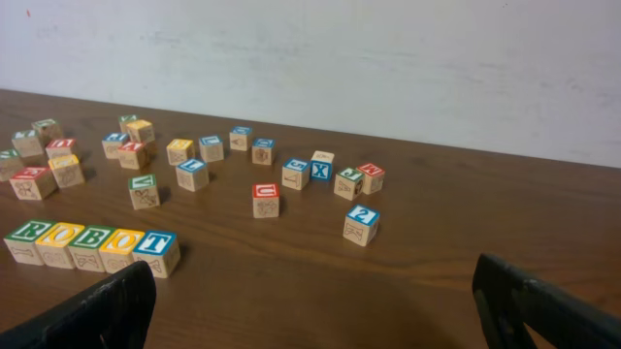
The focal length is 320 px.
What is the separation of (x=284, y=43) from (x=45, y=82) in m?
0.56

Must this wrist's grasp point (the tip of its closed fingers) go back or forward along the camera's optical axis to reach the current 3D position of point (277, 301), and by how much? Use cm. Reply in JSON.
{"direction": "forward", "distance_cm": 18.8}

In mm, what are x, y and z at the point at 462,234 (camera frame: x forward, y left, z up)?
(376, -186, -74)

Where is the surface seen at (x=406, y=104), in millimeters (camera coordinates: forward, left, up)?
(574, -180, 126)

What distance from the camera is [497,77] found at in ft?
1.72

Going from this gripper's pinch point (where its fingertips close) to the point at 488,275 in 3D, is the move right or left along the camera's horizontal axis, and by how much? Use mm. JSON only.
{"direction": "right", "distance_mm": 50}

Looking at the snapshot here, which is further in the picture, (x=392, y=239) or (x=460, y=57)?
(x=460, y=57)

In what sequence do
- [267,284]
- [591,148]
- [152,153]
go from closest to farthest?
[267,284] → [152,153] → [591,148]

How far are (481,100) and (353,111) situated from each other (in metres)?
0.22

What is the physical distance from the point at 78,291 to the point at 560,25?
70.6cm

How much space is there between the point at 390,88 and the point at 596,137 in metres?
0.36

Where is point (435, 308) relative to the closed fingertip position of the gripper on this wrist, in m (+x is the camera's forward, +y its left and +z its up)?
(0.189, -0.116, -0.089)

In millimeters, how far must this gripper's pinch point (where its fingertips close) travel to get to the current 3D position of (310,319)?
197

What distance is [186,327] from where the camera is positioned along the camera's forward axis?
257mm

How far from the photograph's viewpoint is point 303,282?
0.993 feet

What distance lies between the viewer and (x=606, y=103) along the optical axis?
0.52 m

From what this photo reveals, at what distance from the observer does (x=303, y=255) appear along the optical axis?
1.091ft

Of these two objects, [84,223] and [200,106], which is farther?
[200,106]

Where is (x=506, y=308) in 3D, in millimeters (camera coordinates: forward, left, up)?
(80, -51, -35)

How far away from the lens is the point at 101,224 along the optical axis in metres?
0.36

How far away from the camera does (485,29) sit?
1.626 feet

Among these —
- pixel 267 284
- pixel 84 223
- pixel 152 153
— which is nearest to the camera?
pixel 267 284

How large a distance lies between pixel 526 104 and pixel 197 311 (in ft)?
1.95

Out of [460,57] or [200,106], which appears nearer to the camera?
[460,57]

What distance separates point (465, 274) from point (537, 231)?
5.73 inches

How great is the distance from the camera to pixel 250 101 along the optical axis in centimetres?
62.6

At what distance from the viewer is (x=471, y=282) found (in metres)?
0.31
